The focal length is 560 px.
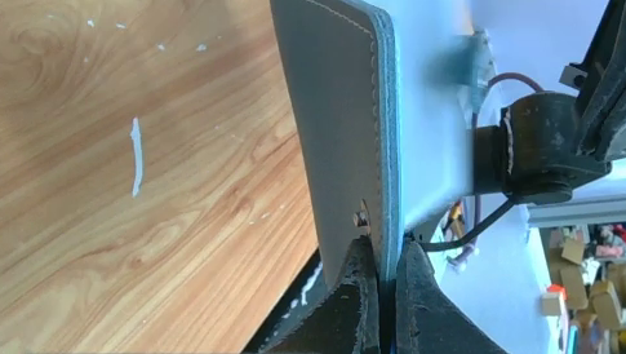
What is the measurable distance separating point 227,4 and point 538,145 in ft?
0.883

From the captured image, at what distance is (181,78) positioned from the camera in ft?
0.910

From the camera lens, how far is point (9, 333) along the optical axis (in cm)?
20.1

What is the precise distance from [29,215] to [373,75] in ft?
0.498

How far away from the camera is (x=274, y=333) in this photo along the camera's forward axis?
310 mm

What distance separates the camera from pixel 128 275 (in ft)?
0.788

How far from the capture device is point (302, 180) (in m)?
0.350

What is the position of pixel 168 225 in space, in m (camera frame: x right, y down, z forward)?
(-0.063, 0.022, 0.261)

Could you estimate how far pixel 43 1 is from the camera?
225mm

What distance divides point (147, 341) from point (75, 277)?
1.69 inches

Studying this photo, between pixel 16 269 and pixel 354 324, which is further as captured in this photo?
pixel 16 269

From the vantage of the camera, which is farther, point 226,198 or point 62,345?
point 226,198

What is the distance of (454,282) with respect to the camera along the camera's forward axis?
536 mm

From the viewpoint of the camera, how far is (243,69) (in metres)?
0.315

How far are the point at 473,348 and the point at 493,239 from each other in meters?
0.618

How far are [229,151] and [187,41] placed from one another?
0.188 feet

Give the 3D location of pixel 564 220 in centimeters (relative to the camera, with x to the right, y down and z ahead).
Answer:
(38.7, 6.7, 81.2)

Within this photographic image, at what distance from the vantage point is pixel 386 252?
0.383 feet

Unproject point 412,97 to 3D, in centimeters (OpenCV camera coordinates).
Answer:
(3.5, -2.8, 19.2)

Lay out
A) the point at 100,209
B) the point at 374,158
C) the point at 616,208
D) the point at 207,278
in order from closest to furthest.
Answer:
the point at 374,158 < the point at 100,209 < the point at 207,278 < the point at 616,208

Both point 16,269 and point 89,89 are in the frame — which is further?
point 89,89

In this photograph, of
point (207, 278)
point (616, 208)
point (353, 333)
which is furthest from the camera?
point (616, 208)

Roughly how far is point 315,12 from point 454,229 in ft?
1.499
